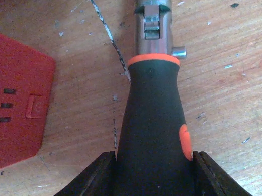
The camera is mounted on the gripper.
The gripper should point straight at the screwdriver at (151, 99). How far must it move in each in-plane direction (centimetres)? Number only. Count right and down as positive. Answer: [-0.1, -3.1]
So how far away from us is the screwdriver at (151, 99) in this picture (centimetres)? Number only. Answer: 8.7
